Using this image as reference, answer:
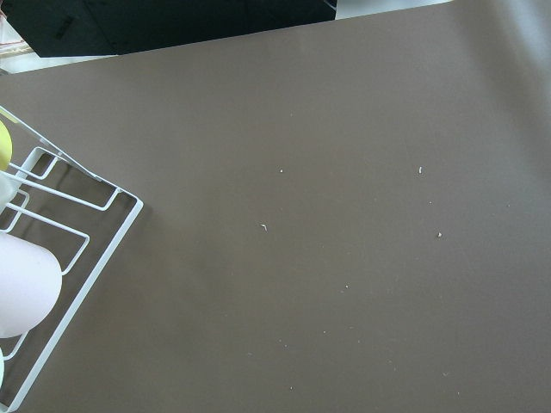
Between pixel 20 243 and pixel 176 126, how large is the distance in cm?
20.3

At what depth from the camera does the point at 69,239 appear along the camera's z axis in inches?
15.90

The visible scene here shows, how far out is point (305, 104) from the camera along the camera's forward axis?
1.460 ft

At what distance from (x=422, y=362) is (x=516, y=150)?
24.7cm

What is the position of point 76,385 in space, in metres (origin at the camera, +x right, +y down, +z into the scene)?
(-0.185, 0.163, 0.369)

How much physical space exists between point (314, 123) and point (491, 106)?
197 millimetres

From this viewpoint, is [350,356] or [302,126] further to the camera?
[302,126]

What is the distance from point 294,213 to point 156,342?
0.18m

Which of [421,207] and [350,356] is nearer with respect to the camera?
[350,356]

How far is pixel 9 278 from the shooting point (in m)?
0.27

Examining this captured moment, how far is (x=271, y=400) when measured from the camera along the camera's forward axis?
36.4cm

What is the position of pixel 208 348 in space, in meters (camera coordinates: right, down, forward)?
(-0.063, 0.132, 0.377)

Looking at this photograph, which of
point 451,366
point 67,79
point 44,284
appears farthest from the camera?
point 67,79

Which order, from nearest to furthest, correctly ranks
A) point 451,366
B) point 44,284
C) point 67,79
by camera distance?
point 44,284
point 451,366
point 67,79

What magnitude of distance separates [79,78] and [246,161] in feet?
0.71

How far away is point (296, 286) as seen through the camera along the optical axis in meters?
0.39

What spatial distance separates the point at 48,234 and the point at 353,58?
38.1cm

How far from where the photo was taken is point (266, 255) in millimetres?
400

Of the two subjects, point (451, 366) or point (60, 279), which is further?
point (451, 366)

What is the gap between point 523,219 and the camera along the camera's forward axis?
0.41 m

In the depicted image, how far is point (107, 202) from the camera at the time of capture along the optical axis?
16.26 inches

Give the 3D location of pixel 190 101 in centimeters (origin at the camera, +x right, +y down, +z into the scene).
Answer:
(-9.5, -11.9, 44.7)

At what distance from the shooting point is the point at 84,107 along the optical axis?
1.463 ft
